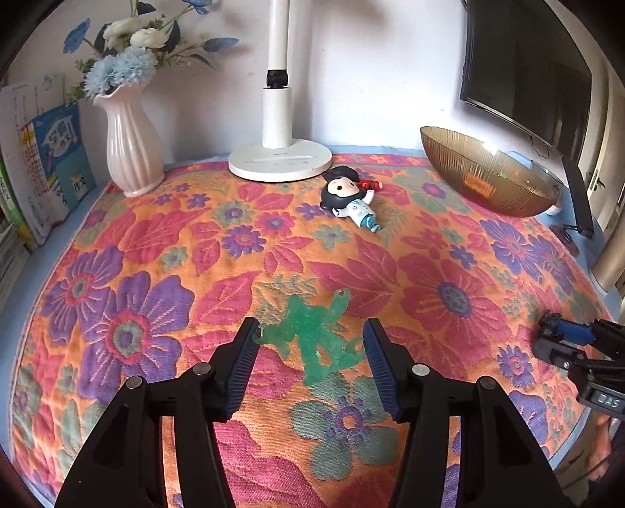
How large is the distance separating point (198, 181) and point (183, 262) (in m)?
0.16

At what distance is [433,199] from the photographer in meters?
0.28

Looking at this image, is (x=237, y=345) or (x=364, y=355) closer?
(x=237, y=345)

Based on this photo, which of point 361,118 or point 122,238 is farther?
point 361,118

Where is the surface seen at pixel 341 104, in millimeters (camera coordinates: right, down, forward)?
(62, -301, 391)

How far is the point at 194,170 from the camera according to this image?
12.47 inches

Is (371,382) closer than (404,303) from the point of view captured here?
Yes

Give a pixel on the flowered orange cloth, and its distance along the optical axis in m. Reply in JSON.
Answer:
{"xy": [156, 254], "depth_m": 0.188}

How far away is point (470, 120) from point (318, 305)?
63.3 cm

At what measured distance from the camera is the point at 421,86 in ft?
1.23

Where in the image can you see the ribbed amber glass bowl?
(484, 172)

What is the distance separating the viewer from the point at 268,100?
0.29 metres

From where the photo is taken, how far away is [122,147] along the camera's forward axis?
0.720 ft

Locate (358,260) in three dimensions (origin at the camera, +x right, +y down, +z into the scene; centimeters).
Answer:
(4.0, 0.0, 19.4)

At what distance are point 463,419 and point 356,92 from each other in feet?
1.64

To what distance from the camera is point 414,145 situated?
478 mm

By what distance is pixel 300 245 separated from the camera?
0.674ft

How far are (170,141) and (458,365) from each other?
525 millimetres

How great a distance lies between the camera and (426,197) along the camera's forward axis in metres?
0.29
